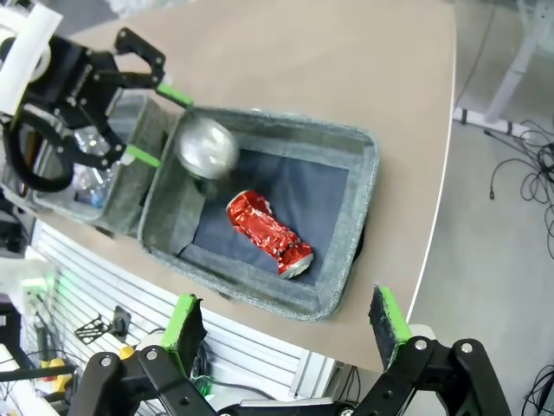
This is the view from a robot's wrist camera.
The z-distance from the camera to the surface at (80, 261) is 0.757 meters.
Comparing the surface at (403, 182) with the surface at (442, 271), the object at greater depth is the surface at (442, 271).
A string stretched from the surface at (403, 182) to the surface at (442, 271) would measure 0.875 meters.
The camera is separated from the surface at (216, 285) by 0.354 meters.
